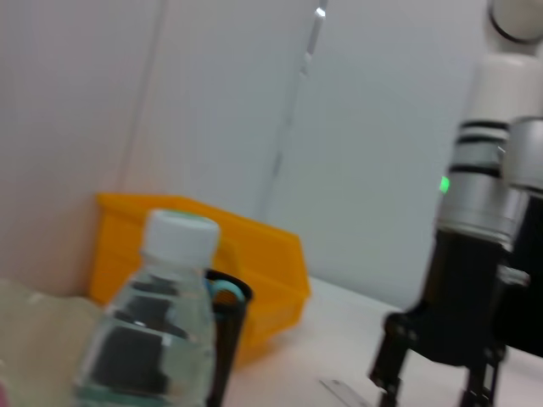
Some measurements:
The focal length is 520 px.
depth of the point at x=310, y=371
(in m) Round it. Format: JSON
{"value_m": 0.53}
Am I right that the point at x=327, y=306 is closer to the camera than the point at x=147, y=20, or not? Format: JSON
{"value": false}
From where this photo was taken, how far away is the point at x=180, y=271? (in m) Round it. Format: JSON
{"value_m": 0.22}
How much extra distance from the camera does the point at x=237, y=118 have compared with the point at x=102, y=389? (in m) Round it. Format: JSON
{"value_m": 0.56}
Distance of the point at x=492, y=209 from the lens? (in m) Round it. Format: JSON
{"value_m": 0.35}
